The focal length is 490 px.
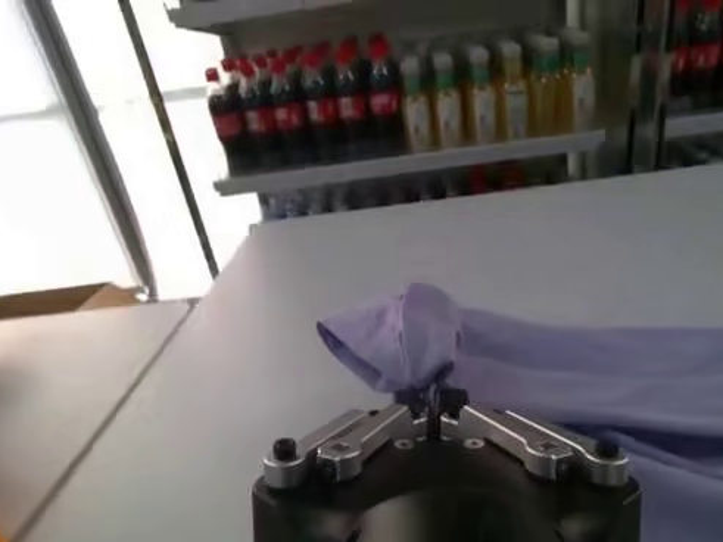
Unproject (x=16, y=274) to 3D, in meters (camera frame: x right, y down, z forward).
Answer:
(-1.412, 0.016, 2.100)

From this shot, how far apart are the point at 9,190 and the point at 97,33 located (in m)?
0.732

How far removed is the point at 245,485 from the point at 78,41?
1.847 m

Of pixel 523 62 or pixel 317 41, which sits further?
pixel 317 41

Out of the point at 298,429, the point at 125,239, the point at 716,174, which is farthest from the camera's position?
the point at 125,239

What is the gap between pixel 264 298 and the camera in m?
0.459

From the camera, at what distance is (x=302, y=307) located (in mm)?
433

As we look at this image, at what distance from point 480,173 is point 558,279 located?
0.890 m

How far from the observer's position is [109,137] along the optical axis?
1793 millimetres

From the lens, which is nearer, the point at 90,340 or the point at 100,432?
the point at 100,432

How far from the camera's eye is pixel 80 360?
414mm

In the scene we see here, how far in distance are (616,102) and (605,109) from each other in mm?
39

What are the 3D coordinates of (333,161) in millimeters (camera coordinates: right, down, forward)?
(-61, -249, 1117)

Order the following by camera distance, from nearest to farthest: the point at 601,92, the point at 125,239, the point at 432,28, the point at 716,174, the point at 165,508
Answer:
the point at 165,508, the point at 716,174, the point at 601,92, the point at 432,28, the point at 125,239

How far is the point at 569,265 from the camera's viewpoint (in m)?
0.413

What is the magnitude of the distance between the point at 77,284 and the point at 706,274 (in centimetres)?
224.2

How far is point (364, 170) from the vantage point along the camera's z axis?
43.31 inches

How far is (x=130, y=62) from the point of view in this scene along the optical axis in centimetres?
165.6

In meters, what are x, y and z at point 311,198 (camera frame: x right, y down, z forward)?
(-0.130, -0.194, 1.316)

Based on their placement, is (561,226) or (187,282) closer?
(561,226)

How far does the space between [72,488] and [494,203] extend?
0.472m

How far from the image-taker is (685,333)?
0.930ft

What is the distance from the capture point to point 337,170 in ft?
3.613
